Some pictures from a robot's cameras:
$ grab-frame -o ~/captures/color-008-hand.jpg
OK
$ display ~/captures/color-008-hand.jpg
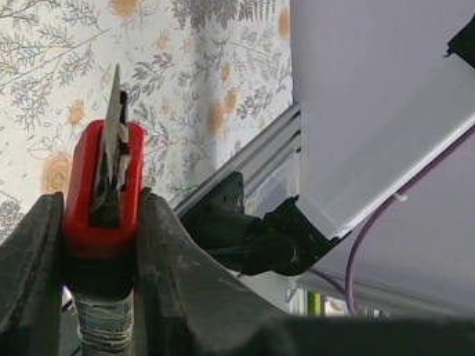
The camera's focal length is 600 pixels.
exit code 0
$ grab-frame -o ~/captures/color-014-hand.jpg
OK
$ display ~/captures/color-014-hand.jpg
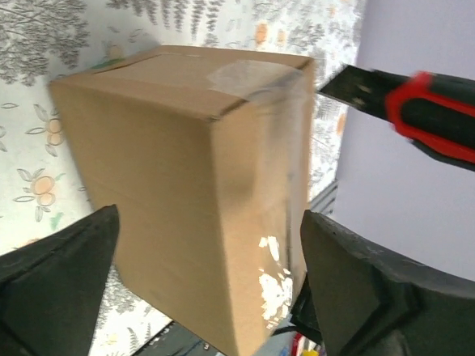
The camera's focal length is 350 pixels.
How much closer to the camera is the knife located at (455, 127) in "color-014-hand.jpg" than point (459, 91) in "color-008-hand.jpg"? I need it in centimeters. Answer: 38.6 centimetres
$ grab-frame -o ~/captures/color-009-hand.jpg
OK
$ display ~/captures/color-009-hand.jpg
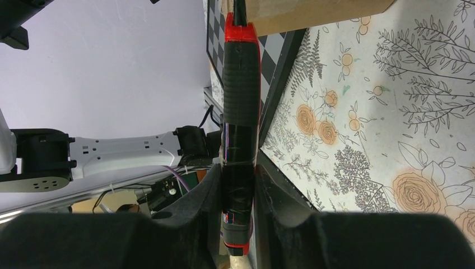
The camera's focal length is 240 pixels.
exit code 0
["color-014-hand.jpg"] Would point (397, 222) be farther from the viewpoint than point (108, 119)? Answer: yep
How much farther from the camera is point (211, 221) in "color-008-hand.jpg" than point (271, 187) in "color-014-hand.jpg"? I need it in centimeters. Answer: 47.6 centimetres
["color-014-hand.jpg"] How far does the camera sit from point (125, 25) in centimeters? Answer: about 22.1 centimetres
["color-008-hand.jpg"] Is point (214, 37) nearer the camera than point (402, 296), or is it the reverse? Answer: point (214, 37)
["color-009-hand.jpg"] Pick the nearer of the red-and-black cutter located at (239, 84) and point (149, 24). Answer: the red-and-black cutter located at (239, 84)
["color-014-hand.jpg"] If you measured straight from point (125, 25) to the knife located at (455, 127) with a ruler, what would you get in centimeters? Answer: about 19.4 centimetres
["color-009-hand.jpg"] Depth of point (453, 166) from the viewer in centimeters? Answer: about 15.7 centimetres
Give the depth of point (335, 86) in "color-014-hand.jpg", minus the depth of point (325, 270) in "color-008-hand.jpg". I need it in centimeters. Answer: -84.2 centimetres
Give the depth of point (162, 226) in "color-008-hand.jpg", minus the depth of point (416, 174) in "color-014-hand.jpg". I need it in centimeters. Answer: -54.4 centimetres
